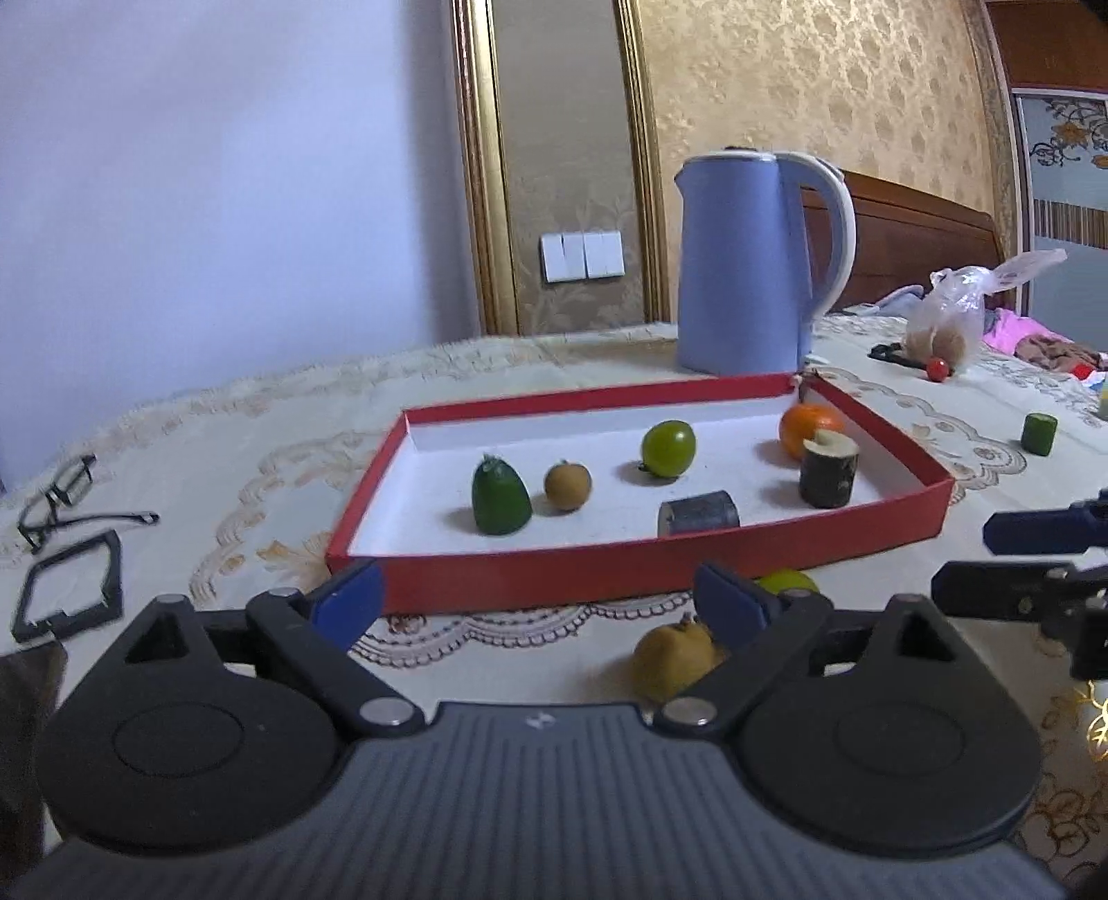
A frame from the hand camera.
Once the picture is given a quarter turn to the right, is the yellow-brown fruit at x=669, y=657 positioned higher or lower than the dark green fruit at x=500, y=496? Return JSON.
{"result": "lower"}
Would sliding the dark green fruit at x=500, y=496 a little rightward in the image bring it nearer to the blue kettle? Return JSON.
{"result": "yes"}
Is the blue kettle closest to the left or right edge of the photo? Return JSON.
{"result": "right"}
Which is nearer to bumping into the bottom border of the picture: the dark green fruit at x=500, y=496 or the blue kettle? Return JSON.
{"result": "the dark green fruit"}
